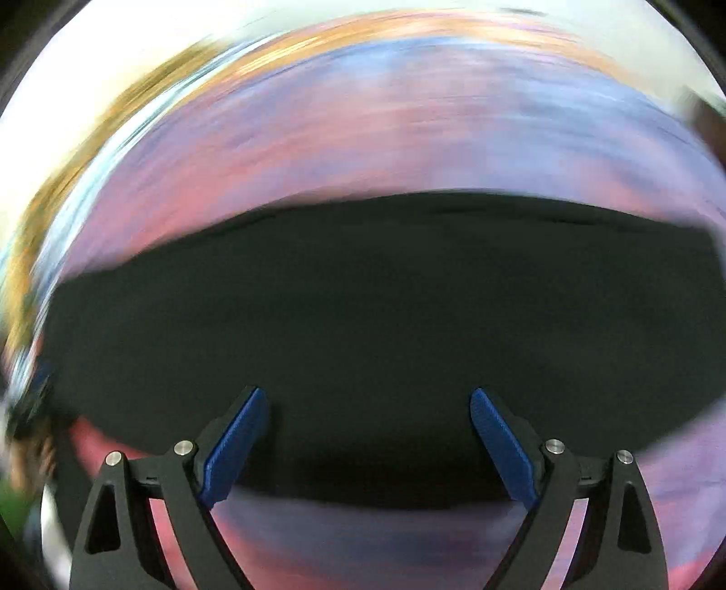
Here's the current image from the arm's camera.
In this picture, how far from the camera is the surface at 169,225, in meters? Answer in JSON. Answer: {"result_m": 0.219}
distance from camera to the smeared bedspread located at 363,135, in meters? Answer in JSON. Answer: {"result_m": 0.190}
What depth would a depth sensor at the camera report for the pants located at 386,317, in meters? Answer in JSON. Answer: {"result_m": 0.129}
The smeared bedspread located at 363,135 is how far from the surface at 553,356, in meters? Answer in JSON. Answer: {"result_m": 0.202}
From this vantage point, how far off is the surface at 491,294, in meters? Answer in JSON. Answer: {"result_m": 0.122}
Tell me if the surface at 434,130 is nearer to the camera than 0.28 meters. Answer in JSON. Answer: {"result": true}
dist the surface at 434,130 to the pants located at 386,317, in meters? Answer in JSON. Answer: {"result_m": 0.154}
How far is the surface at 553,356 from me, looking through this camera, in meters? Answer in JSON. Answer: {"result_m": 0.104}
